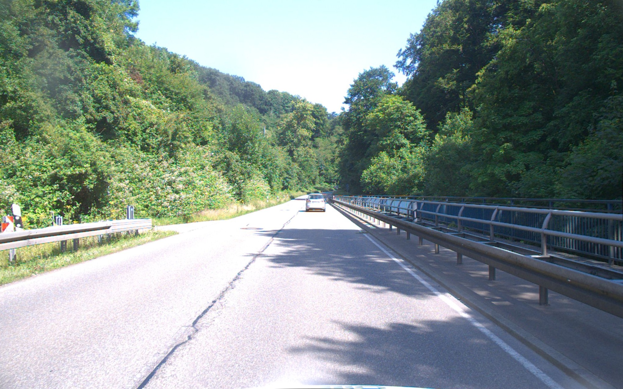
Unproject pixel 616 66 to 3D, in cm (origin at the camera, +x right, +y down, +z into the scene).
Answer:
(1714, -680, 2989)

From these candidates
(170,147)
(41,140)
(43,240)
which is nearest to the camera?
(43,240)

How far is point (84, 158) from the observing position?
20.5m

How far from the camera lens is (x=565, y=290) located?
684 cm

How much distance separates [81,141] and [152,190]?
7.50 metres

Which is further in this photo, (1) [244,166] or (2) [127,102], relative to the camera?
(1) [244,166]

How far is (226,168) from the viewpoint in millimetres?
44899

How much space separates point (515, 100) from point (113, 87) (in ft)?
86.6

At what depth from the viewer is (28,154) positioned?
65.6 feet

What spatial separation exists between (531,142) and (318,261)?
1201 inches

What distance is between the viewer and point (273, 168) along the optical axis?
260 ft

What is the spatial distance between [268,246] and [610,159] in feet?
44.2

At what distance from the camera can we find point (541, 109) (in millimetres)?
39104

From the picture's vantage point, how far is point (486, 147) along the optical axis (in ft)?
117

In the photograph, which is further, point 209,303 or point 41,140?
point 41,140

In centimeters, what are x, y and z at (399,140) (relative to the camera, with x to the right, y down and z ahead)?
(1198, -695, 7571)

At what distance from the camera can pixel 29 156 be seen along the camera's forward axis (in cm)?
2043

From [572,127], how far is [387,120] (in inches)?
1777

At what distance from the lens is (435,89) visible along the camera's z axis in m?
78.0

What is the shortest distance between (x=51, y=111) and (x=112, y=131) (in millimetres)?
6282

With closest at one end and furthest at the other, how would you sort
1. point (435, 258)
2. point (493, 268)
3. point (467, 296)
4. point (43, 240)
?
1. point (467, 296)
2. point (493, 268)
3. point (435, 258)
4. point (43, 240)

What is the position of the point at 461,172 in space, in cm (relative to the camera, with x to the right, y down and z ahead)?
(1284, -155, 4643)

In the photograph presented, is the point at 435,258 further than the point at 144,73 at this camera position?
No
